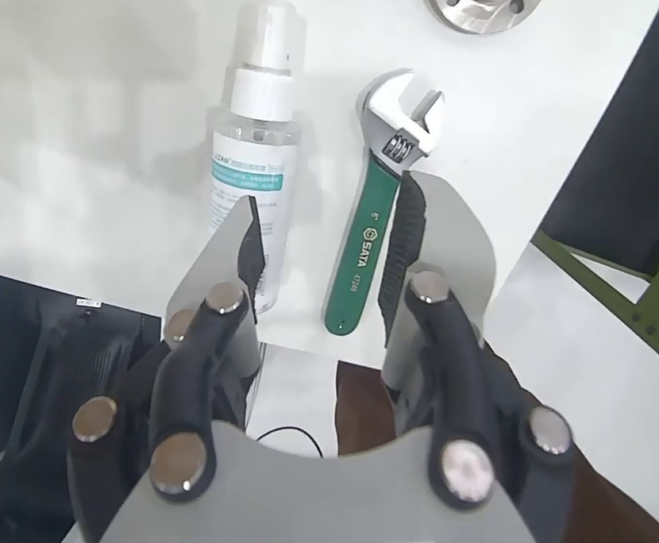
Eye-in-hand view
point <421, 300> camera distance: 0.084 m
point <317, 271> camera distance: 0.229 m
point <581, 159> camera distance: 0.690 m
point <286, 301> camera distance: 0.237 m
point <331, 293> camera distance: 0.231 m
point <109, 151> camera distance: 0.188 m
depth reading for point <9, 108>: 0.175 m
3D distance between point <581, 159> and point <421, 300>: 0.796 m
